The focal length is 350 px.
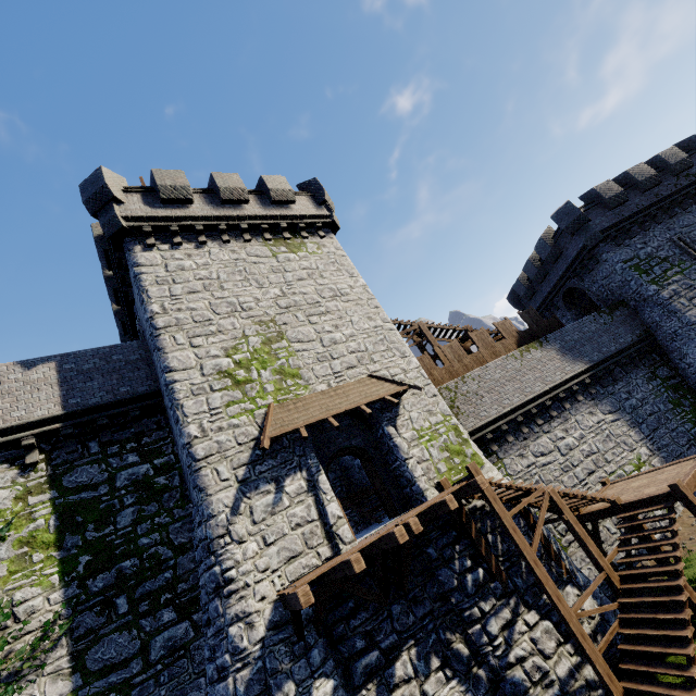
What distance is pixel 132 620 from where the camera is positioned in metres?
9.88

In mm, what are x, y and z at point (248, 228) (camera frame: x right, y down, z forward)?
(-4754, -5689, 16625)

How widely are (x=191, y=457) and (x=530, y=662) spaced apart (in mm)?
10867

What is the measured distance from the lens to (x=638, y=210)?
21.6 meters

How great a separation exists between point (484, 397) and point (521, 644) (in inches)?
390

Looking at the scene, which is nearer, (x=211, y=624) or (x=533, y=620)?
(x=211, y=624)

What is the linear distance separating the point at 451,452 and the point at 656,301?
16805 mm

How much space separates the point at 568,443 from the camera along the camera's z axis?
56.5 feet

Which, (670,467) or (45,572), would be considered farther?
(670,467)

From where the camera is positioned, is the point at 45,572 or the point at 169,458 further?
the point at 169,458

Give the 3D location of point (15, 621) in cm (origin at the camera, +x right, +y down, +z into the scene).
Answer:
(-874, 720, 916)

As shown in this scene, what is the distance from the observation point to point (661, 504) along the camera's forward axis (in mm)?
10664

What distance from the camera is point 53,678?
8820 millimetres

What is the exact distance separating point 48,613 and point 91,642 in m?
1.41

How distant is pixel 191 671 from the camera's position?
31.8 ft

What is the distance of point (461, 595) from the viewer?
1028 centimetres

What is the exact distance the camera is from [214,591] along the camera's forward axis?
8727 mm

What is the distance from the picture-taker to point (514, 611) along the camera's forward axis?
10.2 metres

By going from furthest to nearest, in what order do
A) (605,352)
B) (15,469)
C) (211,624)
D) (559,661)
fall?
(605,352) → (15,469) → (559,661) → (211,624)

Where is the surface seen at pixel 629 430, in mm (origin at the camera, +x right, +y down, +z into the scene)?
(14490, 4232, 17938)

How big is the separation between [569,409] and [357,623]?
48.9 ft

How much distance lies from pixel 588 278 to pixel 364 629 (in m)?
24.6

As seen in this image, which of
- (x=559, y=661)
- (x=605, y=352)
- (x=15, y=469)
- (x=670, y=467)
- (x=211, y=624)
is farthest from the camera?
(x=605, y=352)
